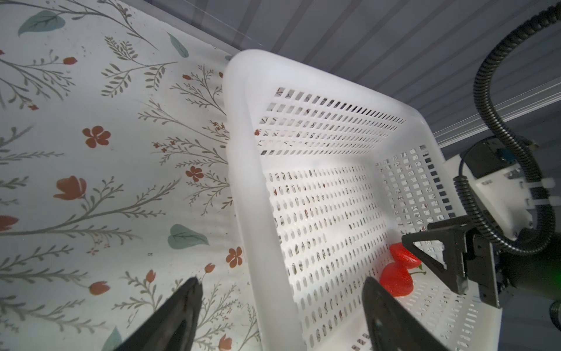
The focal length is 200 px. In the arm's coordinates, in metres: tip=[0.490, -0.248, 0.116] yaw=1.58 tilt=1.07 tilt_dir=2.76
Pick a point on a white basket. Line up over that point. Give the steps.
White basket: pixel (339, 180)
Where the gripper would land: (216, 286)
Offset right in the image ≈ 0.170 m
Offset up in the image ≈ 0.133 m
Image right, in the arm's axes = (cos(yaw), sin(yaw)) = (cos(1.58), sin(1.58)) = (-0.009, 1.000)
Image up, in the arm's axes = (-sin(yaw), cos(yaw)) = (-1.000, -0.009)
Move = offset right * image right + offset up * image up = 0.170 * (-0.009, 1.000) + 0.133 * (-1.000, -0.009) = (-0.135, 0.169) m
Target = tip + move = (0.490, -0.248) + (-0.135, 0.169) = (0.355, -0.079) m
Distance to move = sqrt((-0.135)^2 + 0.169^2) = 0.216 m
Lined up before the move (within 0.02 m)? 0.216 >= 0.02, so no
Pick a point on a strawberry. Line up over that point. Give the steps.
Strawberry: pixel (402, 255)
Where the gripper would land: (216, 286)
Offset right in the image ≈ 0.262 m
Offset up in the image ≈ 0.037 m
Image right, in the arm's axes = (cos(yaw), sin(yaw)) = (cos(1.58), sin(1.58)) = (-0.009, 1.000)
Image up, in the arm's axes = (-sin(yaw), cos(yaw)) = (-1.000, -0.009)
Move = offset right * image right + offset up * image up = 0.262 * (-0.009, 1.000) + 0.037 * (-1.000, -0.009) = (-0.039, 0.262) m
Target = tip + move = (0.490, -0.248) + (-0.039, 0.262) = (0.451, 0.014) m
Distance to move = sqrt((-0.039)^2 + 0.262^2) = 0.265 m
Lined up before the move (within 0.02 m)? 0.265 >= 0.02, so no
